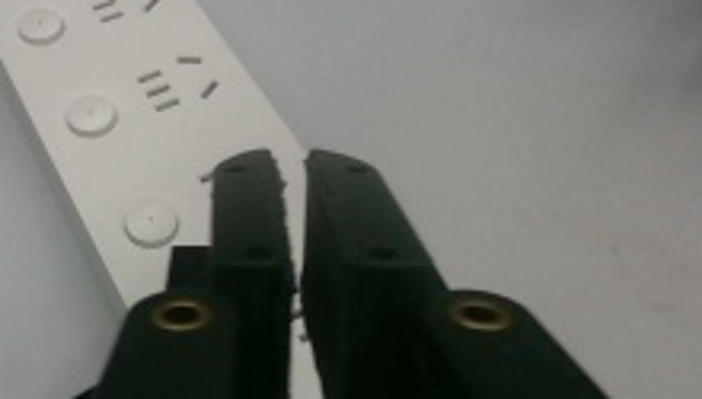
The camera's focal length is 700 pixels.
Q: From this vantage point, how far off is the strip at column 106, row 97?
A: 0.207 meters
